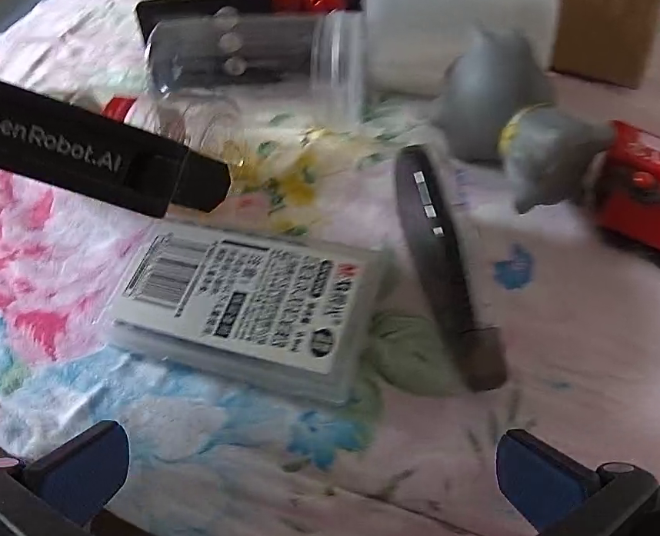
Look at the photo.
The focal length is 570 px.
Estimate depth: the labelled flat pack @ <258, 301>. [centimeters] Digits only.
18.0

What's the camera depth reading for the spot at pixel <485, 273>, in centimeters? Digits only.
19.7

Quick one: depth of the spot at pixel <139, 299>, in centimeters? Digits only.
18.2

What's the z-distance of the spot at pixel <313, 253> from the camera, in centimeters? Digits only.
19.2

